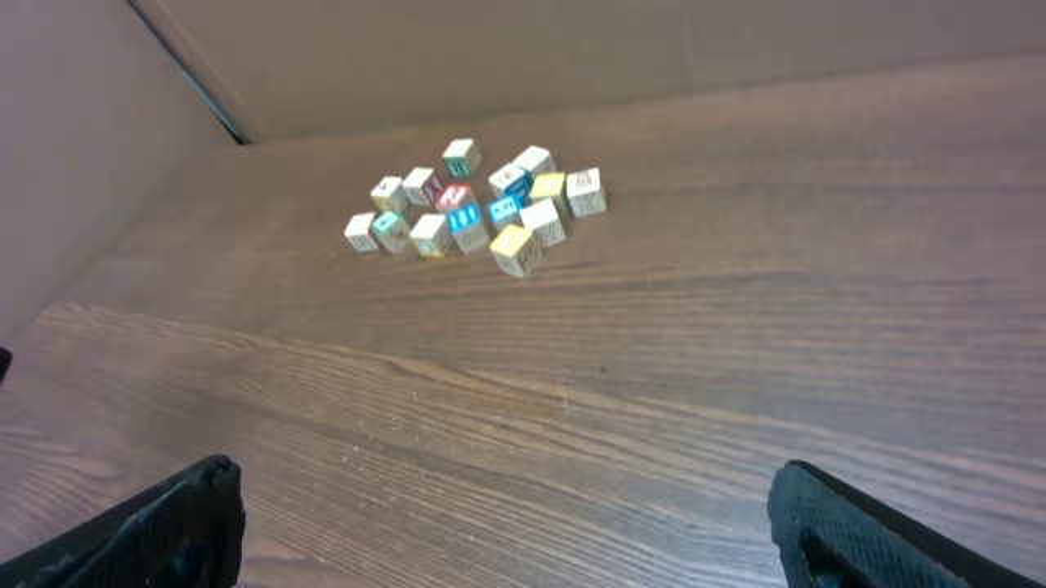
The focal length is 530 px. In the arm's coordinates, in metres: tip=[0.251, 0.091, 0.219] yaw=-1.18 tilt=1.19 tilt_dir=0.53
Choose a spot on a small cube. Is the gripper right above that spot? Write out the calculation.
Small cube: at (514, 247)
Where the gripper would land: below the image
Gap right in the image ≈ -0.076 m
Gap up in the image ≈ 0.299 m
Image right, in the arm's axes = (cos(yaw), sin(yaw)) = (cos(-1.18), sin(-1.18)) = (0.381, -0.925)
Image up, in the arm's axes = (-sin(yaw), cos(yaw)) = (0.925, 0.381)
Move = gap right × image right + gap up × image up = -0.076 × (0.381, -0.925) + 0.299 × (0.925, 0.381) = (0.248, 0.184) m
Goal = tip + move = (0.251, 0.091) + (0.248, 0.184) = (0.499, 0.275) m
Distance to move = √(0.248² + 0.184²) = 0.309 m
Lined up (within 0.02 m)? 0.309 ≥ 0.02, so no
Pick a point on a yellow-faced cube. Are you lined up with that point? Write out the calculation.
Yellow-faced cube: at (430, 236)
Where the gripper would land: below the image
Gap right in the image ≈ -0.164 m
Gap up in the image ≈ 0.350 m
Image right, in the arm's axes = (cos(yaw), sin(yaw)) = (cos(-1.18), sin(-1.18)) = (0.381, -0.925)
Image up, in the arm's axes = (-sin(yaw), cos(yaw)) = (0.925, 0.381)
Move = gap right × image right + gap up × image up = -0.164 × (0.381, -0.925) + 0.350 × (0.925, 0.381) = (0.261, 0.285) m
Goal = tip + move = (0.251, 0.091) + (0.261, 0.285) = (0.512, 0.376) m
Distance to move = √(0.261² + 0.285²) = 0.386 m
Lined up (within 0.02 m)? 0.386 ≥ 0.02, so no
